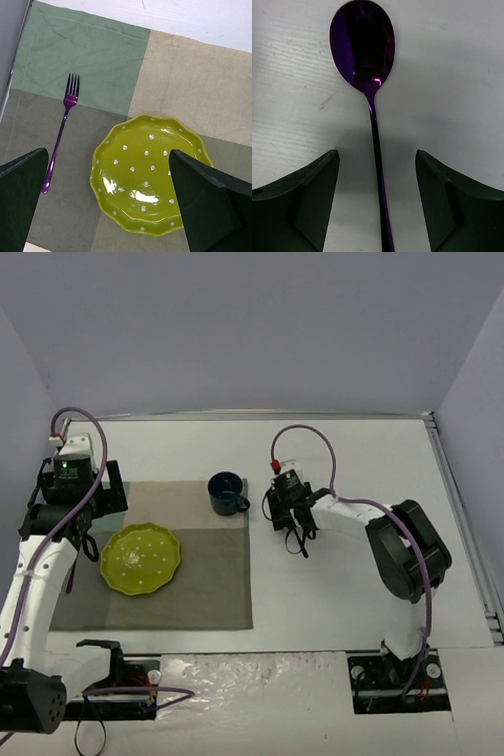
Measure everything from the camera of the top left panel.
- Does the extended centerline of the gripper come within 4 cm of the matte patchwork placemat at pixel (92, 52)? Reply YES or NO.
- NO.
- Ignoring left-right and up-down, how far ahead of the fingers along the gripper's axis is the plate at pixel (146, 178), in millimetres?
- Around 71 mm.
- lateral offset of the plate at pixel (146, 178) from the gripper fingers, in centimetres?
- 5.6 cm to the right.
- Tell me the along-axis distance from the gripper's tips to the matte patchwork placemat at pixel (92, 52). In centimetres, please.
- Around 24.7 cm.
